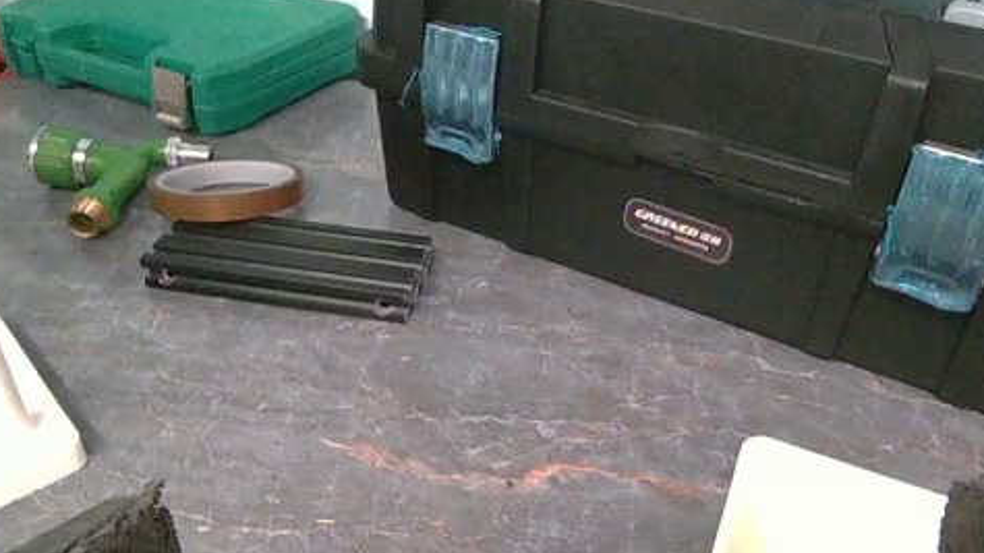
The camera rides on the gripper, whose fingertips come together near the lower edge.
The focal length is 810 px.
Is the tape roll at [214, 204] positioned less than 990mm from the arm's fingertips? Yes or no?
yes
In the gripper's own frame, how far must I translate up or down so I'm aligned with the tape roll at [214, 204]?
111mm down
